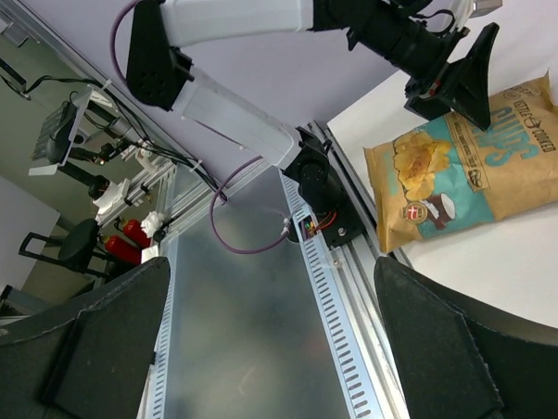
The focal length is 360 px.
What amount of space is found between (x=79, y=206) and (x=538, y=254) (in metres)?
2.90

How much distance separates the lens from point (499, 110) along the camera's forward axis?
0.48m

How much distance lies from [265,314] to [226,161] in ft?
1.47

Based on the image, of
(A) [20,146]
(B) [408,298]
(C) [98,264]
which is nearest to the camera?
(B) [408,298]

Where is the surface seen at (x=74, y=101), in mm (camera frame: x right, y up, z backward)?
(-435, 230, -764)

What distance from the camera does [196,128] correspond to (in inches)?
33.72

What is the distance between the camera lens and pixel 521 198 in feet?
1.39

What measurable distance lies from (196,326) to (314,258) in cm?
28.4

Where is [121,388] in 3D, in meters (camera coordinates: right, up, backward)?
(-0.045, -0.051, -0.102)

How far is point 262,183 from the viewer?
2.863 ft

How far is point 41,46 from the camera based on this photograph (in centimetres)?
71.5

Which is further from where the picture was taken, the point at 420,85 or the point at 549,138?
the point at 420,85

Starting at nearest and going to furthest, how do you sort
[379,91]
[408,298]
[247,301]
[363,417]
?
[408,298] → [363,417] → [247,301] → [379,91]

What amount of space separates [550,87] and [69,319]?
1.951ft

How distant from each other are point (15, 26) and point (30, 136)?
2.00 metres

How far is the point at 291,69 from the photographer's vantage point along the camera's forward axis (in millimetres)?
814

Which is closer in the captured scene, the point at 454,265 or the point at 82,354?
the point at 82,354

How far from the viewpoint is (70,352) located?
77 millimetres

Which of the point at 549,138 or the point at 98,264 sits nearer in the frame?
the point at 549,138

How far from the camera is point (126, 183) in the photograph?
1485 millimetres

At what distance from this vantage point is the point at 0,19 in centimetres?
65.4

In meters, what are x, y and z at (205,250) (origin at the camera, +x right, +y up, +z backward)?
(-0.174, -0.097, -0.853)

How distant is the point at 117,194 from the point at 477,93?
1.32 m
